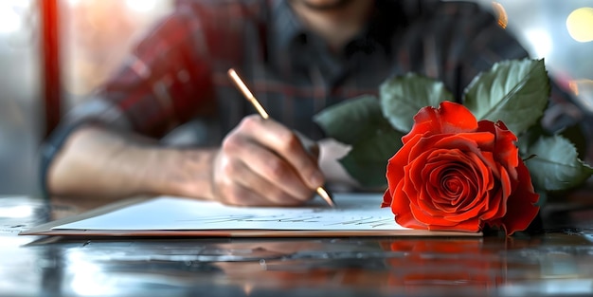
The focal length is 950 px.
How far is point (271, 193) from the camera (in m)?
0.799
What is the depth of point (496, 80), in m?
0.685
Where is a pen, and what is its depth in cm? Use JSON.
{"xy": [266, 117], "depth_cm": 81.3}
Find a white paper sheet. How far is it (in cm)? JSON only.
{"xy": [245, 216], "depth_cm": 72.8}
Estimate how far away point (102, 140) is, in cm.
108.5
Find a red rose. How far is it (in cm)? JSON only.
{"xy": [459, 174], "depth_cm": 62.6}
